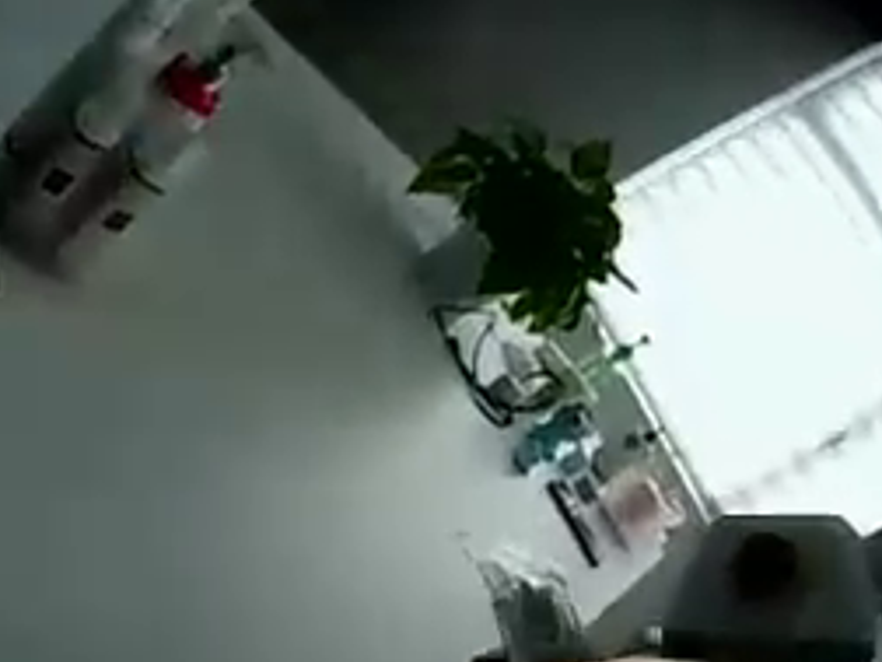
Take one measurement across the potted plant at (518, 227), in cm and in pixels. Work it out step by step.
Actual span: about 35.8 cm
Edge pixels: (507, 132), (530, 327)
Apparent span = sqrt((530 - 507)^2 + (327 - 132)^2) = 196 px
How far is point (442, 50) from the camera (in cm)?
277.3
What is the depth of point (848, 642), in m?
0.21
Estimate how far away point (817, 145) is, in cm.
249.5
